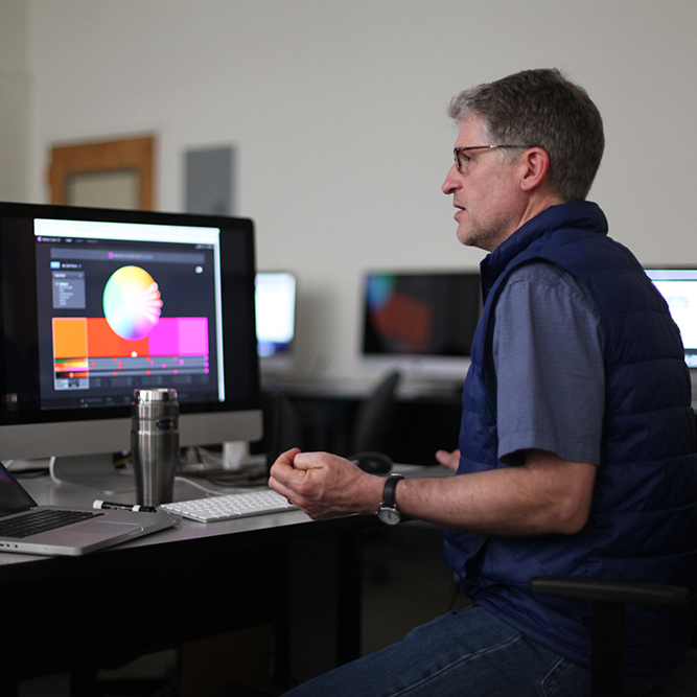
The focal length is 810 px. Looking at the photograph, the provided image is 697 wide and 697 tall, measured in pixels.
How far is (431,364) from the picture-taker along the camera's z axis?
4.31 metres

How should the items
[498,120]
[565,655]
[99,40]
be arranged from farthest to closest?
[99,40], [498,120], [565,655]

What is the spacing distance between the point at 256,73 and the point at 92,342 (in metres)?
3.91

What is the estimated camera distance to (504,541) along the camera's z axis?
1.09 m

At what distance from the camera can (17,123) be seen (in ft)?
19.7

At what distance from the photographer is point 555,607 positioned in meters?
1.04

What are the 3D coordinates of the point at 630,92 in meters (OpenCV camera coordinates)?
(1.35, -1.22, 3.86)

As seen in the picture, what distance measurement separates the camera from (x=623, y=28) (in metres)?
3.87

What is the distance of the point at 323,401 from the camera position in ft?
13.7

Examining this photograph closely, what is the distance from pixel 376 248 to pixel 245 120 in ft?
4.15

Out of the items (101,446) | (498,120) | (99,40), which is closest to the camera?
(498,120)

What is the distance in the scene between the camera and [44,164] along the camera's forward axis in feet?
19.9

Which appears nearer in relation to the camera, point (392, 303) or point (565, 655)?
point (565, 655)

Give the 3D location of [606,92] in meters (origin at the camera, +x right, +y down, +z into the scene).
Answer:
(1.25, -1.24, 3.90)

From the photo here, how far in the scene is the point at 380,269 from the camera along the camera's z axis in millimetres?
4559

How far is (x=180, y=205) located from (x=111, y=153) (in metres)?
0.78

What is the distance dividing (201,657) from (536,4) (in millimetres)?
3569

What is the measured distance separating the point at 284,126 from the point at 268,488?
374cm

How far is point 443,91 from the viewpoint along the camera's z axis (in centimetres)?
437

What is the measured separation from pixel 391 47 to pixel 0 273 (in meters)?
3.59

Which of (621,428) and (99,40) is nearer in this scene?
(621,428)

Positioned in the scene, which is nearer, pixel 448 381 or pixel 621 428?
pixel 621 428

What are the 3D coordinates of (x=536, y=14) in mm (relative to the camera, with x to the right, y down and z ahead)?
(950, -1688, 4074)
